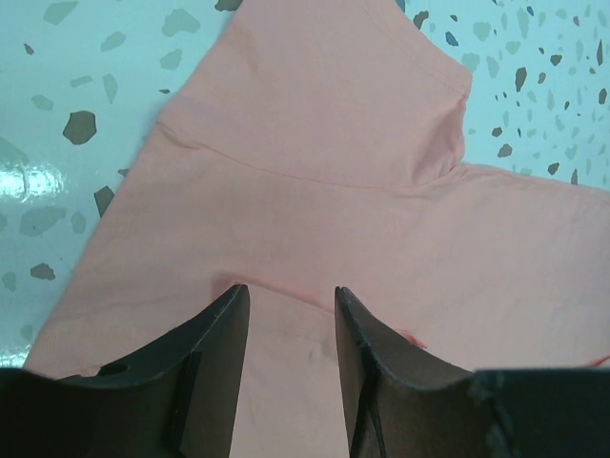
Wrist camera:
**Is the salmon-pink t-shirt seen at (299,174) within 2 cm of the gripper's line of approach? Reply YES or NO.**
NO.

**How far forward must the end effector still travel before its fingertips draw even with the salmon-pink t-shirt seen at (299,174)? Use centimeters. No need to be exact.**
12

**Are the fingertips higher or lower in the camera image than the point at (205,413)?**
Higher.

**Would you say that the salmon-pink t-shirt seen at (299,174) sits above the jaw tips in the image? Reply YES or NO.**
YES.

